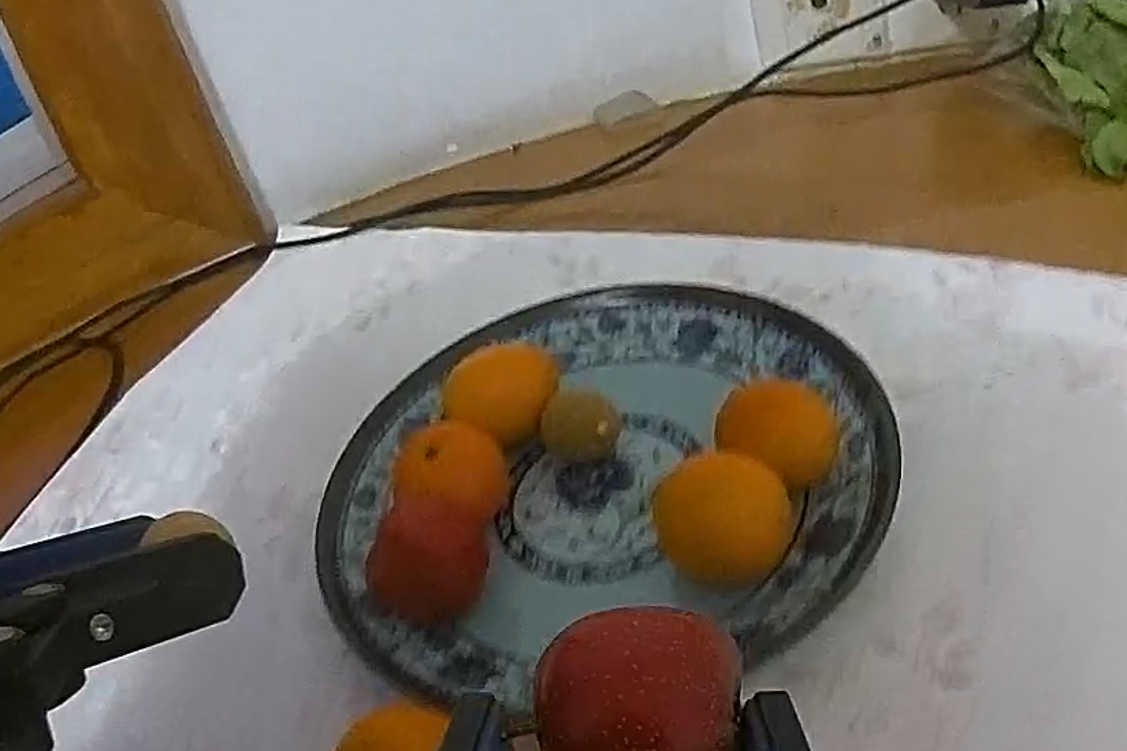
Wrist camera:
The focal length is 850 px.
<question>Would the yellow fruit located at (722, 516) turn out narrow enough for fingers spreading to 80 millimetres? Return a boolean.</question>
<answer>true</answer>
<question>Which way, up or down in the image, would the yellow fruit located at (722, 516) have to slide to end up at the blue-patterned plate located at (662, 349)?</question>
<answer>up</answer>
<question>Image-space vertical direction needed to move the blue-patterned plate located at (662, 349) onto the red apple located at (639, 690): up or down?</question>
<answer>down</answer>
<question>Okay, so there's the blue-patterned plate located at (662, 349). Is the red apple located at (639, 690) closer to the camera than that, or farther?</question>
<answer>closer</answer>
